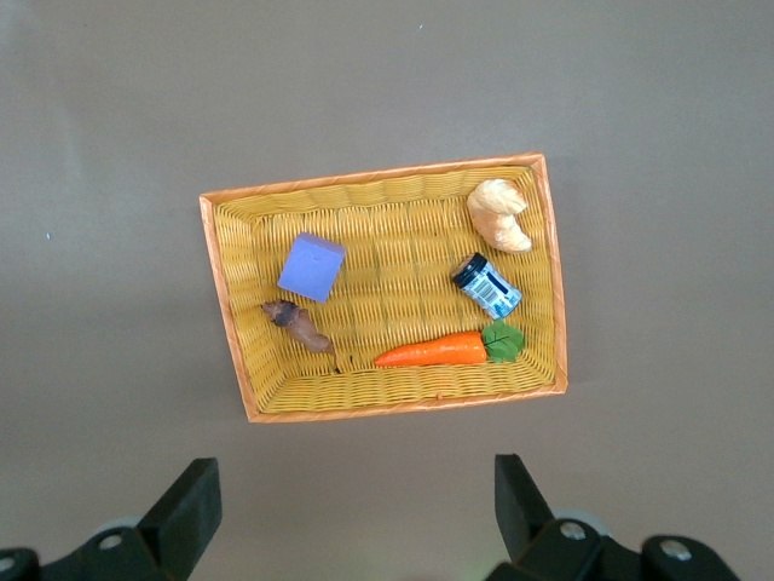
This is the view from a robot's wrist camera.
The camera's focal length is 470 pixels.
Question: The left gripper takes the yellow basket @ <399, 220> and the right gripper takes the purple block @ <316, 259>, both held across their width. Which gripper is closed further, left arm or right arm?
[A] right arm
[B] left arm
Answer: A

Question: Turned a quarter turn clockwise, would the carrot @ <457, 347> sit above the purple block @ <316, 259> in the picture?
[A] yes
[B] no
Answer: B

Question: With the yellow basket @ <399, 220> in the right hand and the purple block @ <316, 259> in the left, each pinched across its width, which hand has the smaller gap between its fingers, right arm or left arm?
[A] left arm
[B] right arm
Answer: A

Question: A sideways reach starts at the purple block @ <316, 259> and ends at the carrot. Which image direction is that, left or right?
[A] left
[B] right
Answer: B

